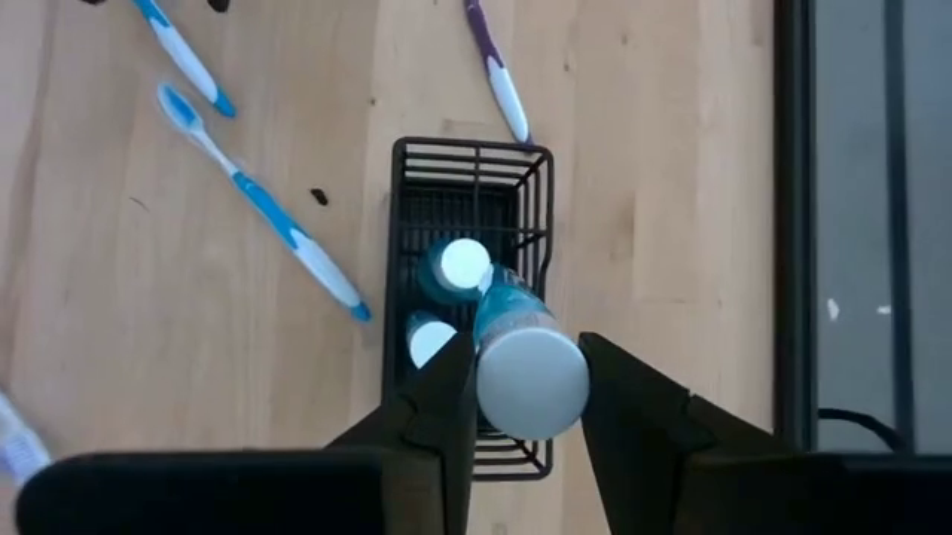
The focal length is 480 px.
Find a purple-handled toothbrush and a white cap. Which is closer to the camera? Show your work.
Purple-handled toothbrush: pixel (500, 80), depth ≈ 32.3 cm
White cap: pixel (530, 369), depth ≈ 8.9 cm
Comparison: 8.9 < 32.3
Answer: white cap
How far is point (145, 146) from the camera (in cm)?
28.9
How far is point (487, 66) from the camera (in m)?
0.326
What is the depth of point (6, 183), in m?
0.275
